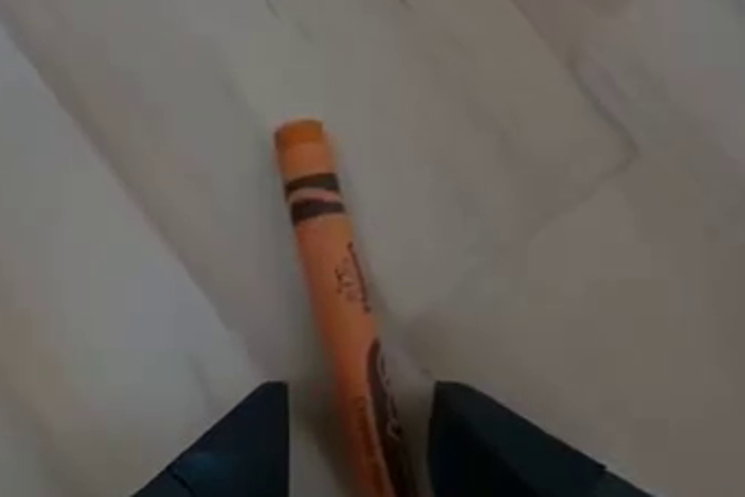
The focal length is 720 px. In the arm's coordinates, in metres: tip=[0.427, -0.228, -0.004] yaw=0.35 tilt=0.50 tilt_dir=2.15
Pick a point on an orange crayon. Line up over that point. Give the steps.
Orange crayon: at (347, 309)
Where the gripper would land: (360, 410)
Offset right in the image ≈ -0.001 m
Offset up in the image ≈ 0.014 m
Image right, in the arm's axes = (cos(yaw), sin(yaw)) = (cos(0.35), sin(0.35)) = (0.939, 0.343)
Image up, in the arm's axes = (-sin(yaw), cos(yaw)) = (-0.343, 0.939)
Move = offset right × image right + offset up × image up = -0.001 × (0.939, 0.343) + 0.014 × (-0.343, 0.939) = (-0.006, 0.013) m
Goal = tip + move = (0.427, -0.228) + (-0.006, 0.013) = (0.421, -0.215) m
Length of the move = √((-0.006)² + 0.013²) = 0.014 m
Lined up to begin with (within 0.02 m)? 0.014 < 0.02, so yes
